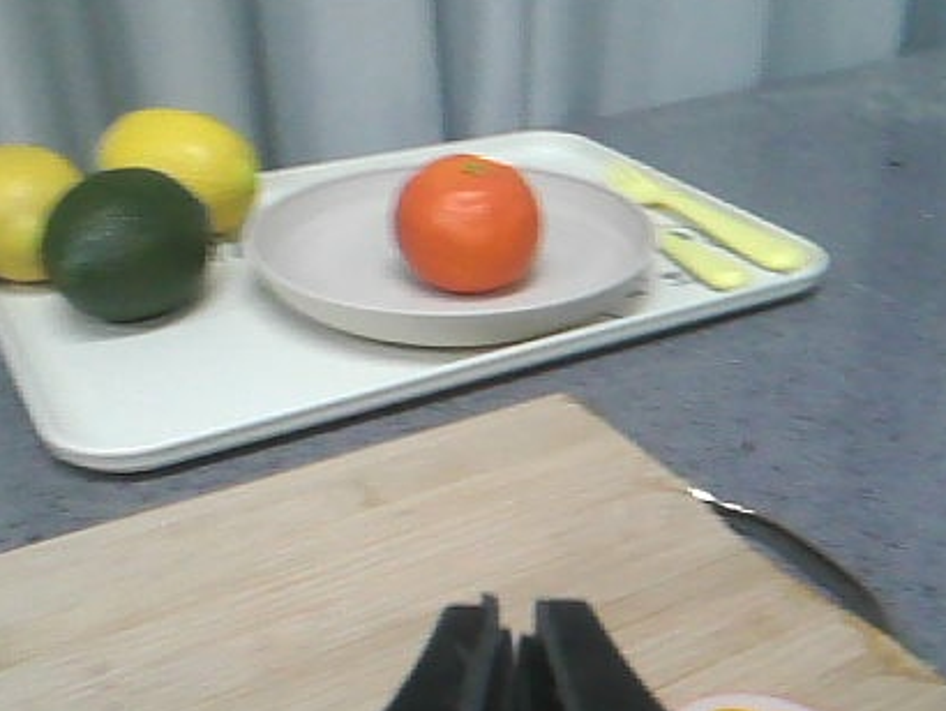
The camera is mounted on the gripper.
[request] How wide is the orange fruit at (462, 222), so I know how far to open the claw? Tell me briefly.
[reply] Approximately 67 millimetres.
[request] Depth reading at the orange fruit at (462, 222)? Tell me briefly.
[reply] 508 millimetres.
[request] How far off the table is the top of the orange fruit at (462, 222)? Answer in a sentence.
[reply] It reaches 63 millimetres.
